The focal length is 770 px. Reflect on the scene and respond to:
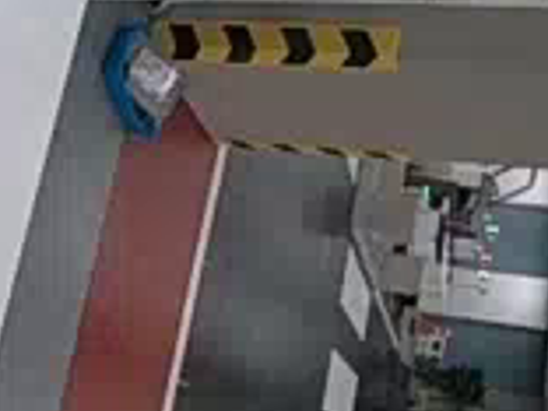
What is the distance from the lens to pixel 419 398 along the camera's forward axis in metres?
14.183

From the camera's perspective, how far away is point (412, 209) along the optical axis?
7268mm

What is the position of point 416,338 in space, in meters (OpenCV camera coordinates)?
(2.601, 2.485, 14.191)

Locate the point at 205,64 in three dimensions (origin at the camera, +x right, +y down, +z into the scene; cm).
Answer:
(-23.6, -46.9, 260.2)

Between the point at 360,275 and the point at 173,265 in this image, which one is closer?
the point at 173,265

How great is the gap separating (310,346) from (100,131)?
3.813 meters

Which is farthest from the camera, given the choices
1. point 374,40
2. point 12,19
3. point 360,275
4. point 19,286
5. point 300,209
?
point 360,275

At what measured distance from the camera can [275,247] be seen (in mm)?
4466

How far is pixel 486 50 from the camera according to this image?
88.66 inches

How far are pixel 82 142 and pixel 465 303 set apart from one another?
12997 mm

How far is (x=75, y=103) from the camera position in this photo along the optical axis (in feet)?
6.957

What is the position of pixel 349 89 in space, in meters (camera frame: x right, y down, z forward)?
(0.242, -0.377, 2.577)

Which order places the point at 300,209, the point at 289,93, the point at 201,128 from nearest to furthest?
1. the point at 289,93
2. the point at 201,128
3. the point at 300,209

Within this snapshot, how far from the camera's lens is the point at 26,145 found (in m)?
0.507

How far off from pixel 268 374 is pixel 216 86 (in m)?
2.362

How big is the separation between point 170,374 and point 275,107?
1.142 metres

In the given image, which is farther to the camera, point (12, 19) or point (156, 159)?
point (156, 159)

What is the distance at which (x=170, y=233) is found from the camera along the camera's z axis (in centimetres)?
289.0

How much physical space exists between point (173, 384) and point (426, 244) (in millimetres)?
5901

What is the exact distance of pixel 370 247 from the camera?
775.9cm

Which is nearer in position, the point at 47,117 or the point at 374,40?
the point at 47,117

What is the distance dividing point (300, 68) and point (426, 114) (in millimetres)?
484

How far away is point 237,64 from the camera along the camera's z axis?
2555 mm
